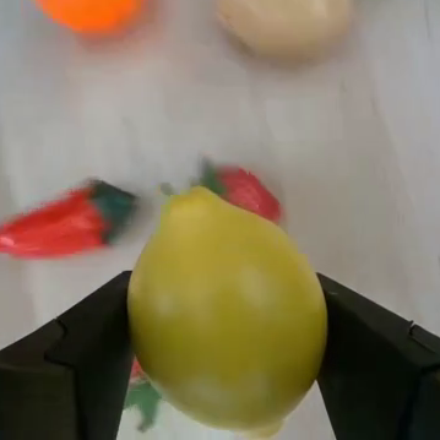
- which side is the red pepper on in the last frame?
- left
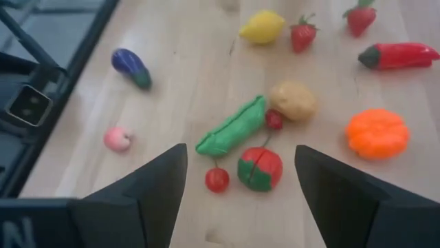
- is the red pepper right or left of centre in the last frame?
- right
